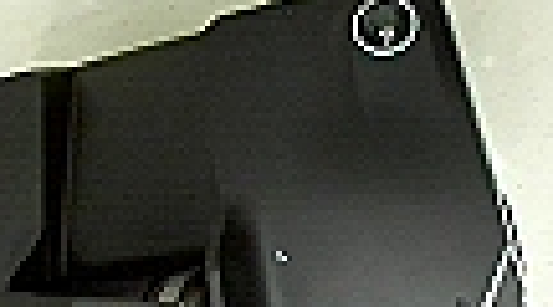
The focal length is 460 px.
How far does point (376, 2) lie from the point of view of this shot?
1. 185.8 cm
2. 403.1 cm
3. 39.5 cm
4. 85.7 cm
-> 3.
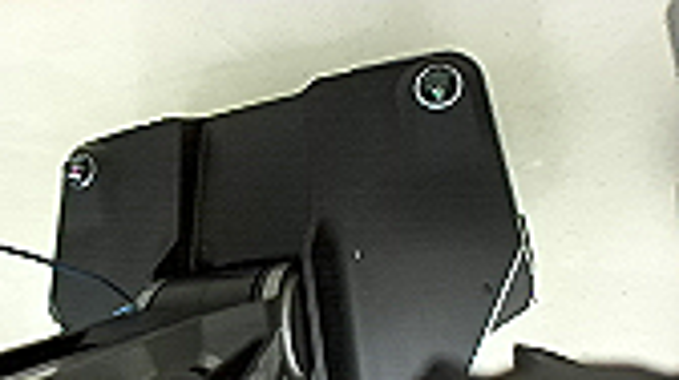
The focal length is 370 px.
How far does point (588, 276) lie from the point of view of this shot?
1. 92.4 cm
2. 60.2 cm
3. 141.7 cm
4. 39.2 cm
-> 2.
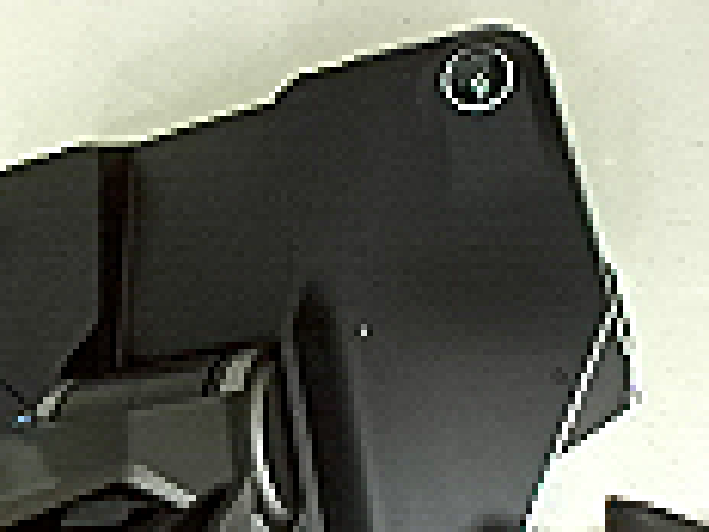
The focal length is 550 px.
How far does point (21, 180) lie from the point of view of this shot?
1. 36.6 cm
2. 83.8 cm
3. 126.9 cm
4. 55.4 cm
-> 4.
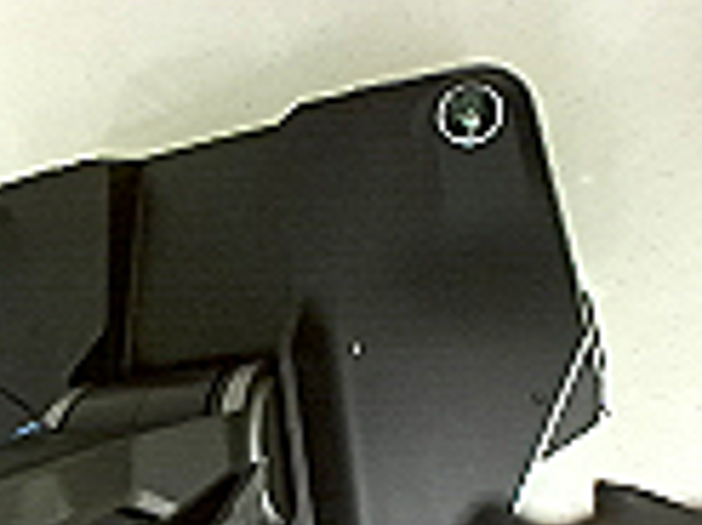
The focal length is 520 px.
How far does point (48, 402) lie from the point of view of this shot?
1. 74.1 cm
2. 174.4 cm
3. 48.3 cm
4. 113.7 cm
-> 3.
